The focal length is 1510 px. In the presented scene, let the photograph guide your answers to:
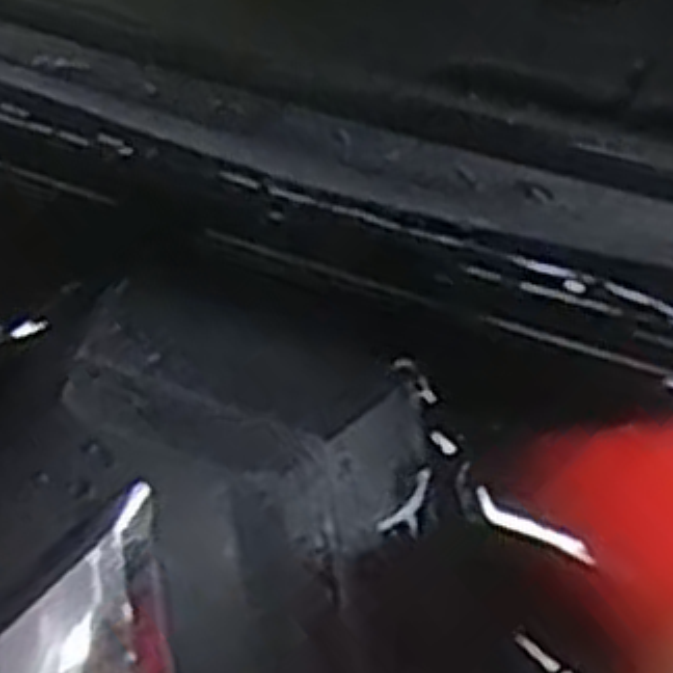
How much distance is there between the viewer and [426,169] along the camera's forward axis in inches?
11.29

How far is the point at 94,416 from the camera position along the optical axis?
0.26 meters

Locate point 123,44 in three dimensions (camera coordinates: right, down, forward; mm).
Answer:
(-46, -63, 321)

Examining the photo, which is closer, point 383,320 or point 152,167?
point 383,320

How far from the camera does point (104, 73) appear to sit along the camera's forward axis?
1.049 ft

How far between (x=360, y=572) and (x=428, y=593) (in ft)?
0.04

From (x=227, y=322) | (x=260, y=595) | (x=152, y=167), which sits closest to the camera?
(x=260, y=595)

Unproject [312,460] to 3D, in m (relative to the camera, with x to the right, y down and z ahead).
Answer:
(-0.004, 0.020, 0.254)

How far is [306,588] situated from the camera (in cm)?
24.8

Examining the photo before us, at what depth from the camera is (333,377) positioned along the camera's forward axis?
0.26 m

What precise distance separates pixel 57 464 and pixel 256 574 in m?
0.04

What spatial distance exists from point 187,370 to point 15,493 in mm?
37

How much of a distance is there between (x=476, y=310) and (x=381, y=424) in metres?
0.03

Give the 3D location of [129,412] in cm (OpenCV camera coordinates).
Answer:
(-3.5, 1.3, 25.7)

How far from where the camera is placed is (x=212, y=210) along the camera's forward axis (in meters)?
0.29

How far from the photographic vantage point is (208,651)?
24.7cm

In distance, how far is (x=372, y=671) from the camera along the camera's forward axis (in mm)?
252

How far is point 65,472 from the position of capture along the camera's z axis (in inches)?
10.09

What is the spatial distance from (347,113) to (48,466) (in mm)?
93

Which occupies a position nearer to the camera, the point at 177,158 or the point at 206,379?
the point at 206,379

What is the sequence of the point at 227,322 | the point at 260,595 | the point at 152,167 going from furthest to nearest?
the point at 152,167
the point at 227,322
the point at 260,595

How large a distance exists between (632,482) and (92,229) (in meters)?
0.14

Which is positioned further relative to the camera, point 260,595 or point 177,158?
point 177,158
